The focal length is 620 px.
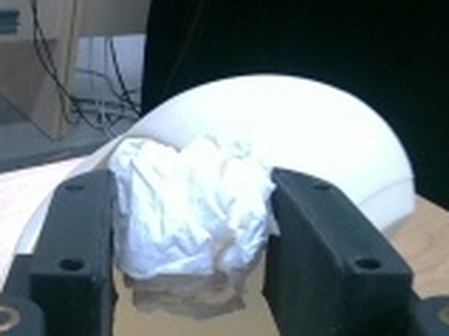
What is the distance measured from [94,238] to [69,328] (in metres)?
0.01

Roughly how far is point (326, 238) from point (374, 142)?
11.7cm

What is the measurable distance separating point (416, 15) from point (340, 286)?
1186 mm

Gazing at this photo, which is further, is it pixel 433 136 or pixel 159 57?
pixel 159 57

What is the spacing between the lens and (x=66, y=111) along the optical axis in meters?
1.80

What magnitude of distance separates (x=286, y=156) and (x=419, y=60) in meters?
1.07

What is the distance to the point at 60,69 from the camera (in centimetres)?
175.5

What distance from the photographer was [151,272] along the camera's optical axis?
0.300 feet

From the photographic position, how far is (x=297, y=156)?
0.608ft

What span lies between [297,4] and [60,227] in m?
1.37

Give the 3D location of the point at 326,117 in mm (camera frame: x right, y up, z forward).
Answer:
(30, 16, 198)

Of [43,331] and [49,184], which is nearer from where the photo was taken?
[43,331]

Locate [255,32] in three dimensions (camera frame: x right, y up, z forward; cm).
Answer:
(6.7, 32.3, 150.4)

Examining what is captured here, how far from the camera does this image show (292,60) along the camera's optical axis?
1.43 metres

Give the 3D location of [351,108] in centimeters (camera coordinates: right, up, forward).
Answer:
(3.9, 1.9, 20.4)

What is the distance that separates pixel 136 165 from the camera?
0.329 feet

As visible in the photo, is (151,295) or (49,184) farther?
(49,184)

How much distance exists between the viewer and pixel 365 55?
4.177 ft

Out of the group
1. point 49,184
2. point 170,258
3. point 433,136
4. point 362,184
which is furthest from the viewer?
point 433,136

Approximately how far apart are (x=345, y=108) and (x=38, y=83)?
5.774ft

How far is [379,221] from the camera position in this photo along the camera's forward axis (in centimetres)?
17.8

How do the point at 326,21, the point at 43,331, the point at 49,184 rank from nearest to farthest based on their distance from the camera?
the point at 43,331
the point at 49,184
the point at 326,21

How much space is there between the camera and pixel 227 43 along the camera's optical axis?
1590 mm
